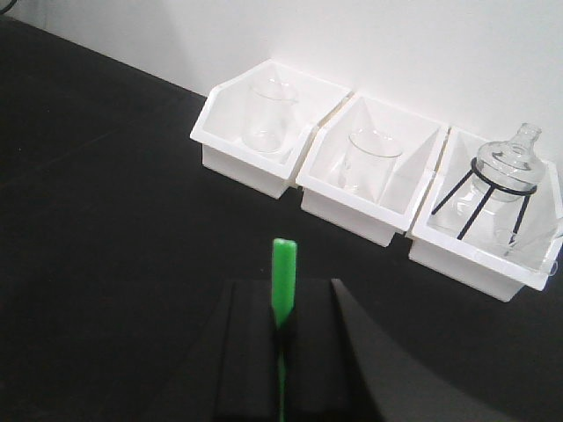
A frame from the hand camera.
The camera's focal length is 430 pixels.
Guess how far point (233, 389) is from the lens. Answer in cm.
7.6 cm

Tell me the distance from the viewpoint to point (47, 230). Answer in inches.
18.8 in

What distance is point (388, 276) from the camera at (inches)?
20.9 in

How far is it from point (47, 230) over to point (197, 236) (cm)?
16.1 cm

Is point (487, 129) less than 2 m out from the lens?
yes

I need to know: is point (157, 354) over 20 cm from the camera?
yes

